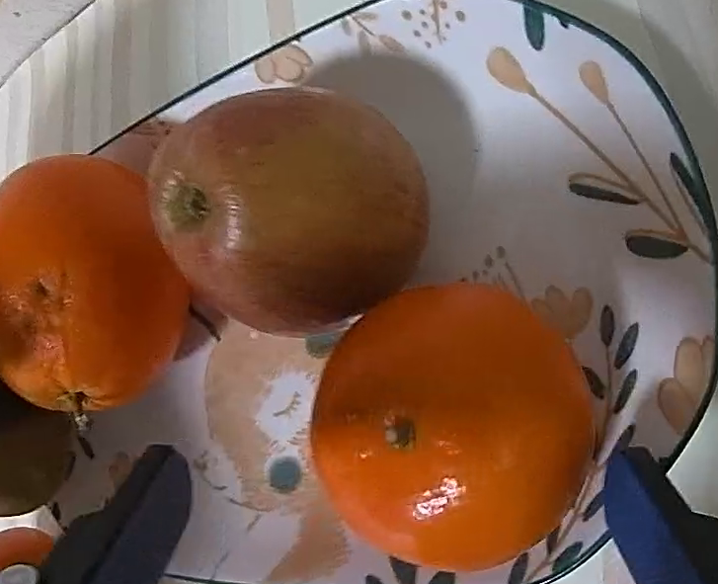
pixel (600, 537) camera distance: 0.116 m.
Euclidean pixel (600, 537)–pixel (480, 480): 0.035 m.
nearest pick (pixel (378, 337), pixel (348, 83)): Pixel (378, 337).
